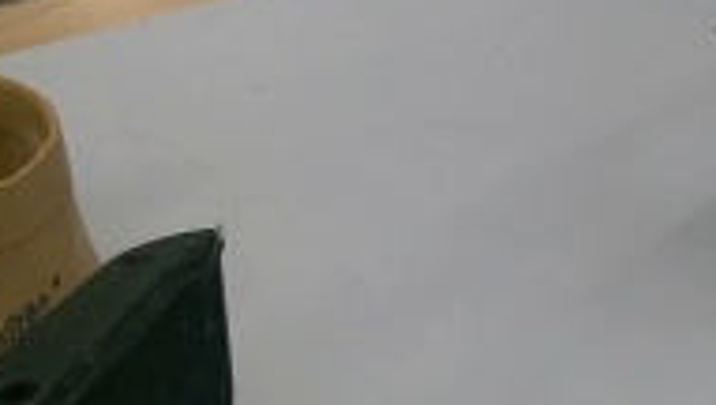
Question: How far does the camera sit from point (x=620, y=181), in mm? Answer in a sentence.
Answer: Point (x=620, y=181) sits 351 millimeters from the camera.

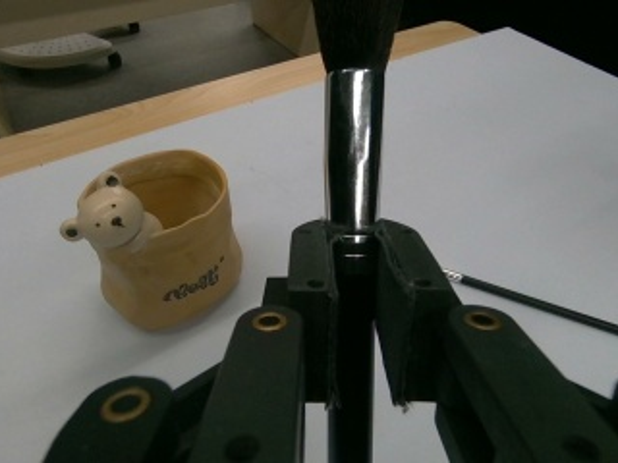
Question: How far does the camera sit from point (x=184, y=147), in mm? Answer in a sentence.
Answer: Point (x=184, y=147) sits 377 millimeters from the camera.

